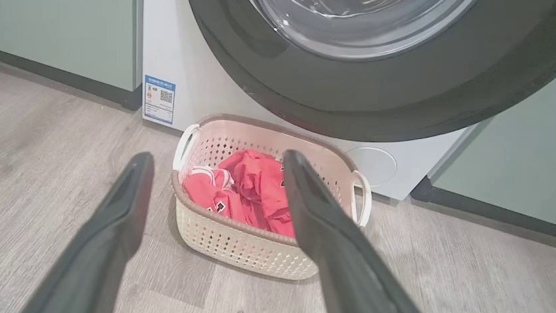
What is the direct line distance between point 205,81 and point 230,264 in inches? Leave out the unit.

13.7

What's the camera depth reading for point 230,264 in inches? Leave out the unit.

22.6

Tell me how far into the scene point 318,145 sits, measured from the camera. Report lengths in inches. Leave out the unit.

25.0

